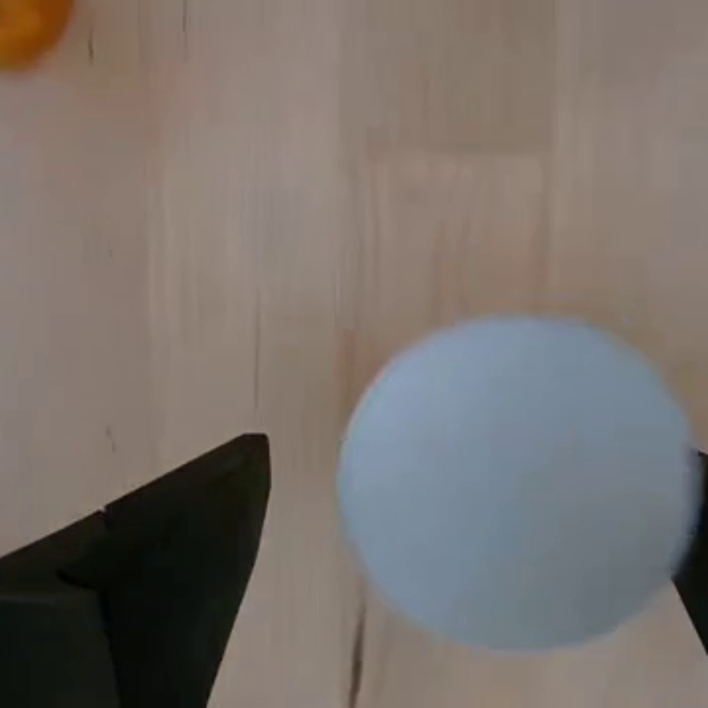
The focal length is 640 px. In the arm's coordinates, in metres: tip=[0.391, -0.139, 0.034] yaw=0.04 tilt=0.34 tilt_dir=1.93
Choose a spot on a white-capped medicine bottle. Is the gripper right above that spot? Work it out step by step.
White-capped medicine bottle: at (516, 482)
Where the gripper would land: (459, 471)
Gap right in the image ~ 0.007 m
Gap up in the image ~ 0.005 m
Image right, in the arm's axes = (cos(yaw), sin(yaw)) = (cos(0.04), sin(0.04)) = (0.999, 0.040)
Image up, in the arm's axes = (-sin(yaw), cos(yaw)) = (-0.040, 0.999)
Move = gap right * image right + gap up * image up = 0.007 * (0.999, 0.040) + 0.005 * (-0.040, 0.999) = (0.007, 0.005) m
New position = tip + move = (0.391, -0.139) + (0.007, 0.005) = (0.398, -0.134) m
Length of the move = sqrt(0.007**2 + 0.005**2) = 0.009 m
Lined up (within 0.02 m)? 0.009 < 0.02, so yes
